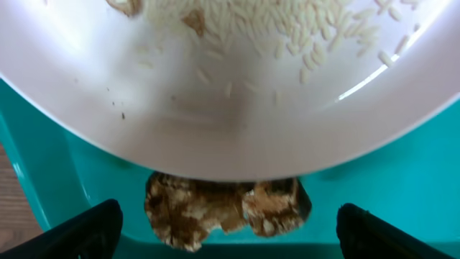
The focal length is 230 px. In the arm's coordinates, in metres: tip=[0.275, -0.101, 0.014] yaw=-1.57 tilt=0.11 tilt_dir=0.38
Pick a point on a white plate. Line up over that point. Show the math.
White plate: at (205, 136)
Going straight down, the gripper lands at: (228, 213)
Offset right in the picture ~ -0.011 m
Offset up in the picture ~ 0.029 m
Picture right, in the arm's axes = (cos(yaw), sin(yaw)) = (cos(-1.57), sin(-1.57)) = (0.001, -1.000)
Picture up, in the arm's axes = (-sin(yaw), cos(yaw)) = (1.000, 0.001)
Move = offset right * picture right + offset up * picture up = -0.011 * (0.001, -1.000) + 0.029 * (1.000, 0.001) = (0.029, 0.011) m
Goal = tip + move = (0.275, -0.101) + (0.029, 0.011) = (0.304, -0.090) m
Length of the move = sqrt(0.029**2 + 0.011**2) = 0.031 m
Lined up before moving (within 0.02 m)? 0.031 >= 0.02, so no
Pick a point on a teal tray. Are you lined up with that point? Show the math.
Teal tray: at (399, 182)
Going straight down, the gripper lands at: (228, 213)
Offset right in the picture ~ 0.079 m
Offset up in the picture ~ 0.006 m
Picture right, in the arm's axes = (cos(yaw), sin(yaw)) = (cos(-1.57), sin(-1.57)) = (0.001, -1.000)
Picture up, in the arm's axes = (-sin(yaw), cos(yaw)) = (1.000, 0.001)
Move = offset right * picture right + offset up * picture up = 0.079 * (0.001, -1.000) + 0.006 * (1.000, 0.001) = (0.006, -0.079) m
Goal = tip + move = (0.275, -0.101) + (0.006, -0.079) = (0.281, -0.180) m
Length of the move = sqrt(0.006**2 + (-0.079)**2) = 0.079 m
Lined up (within 0.02 m)? 0.079 >= 0.02, so no
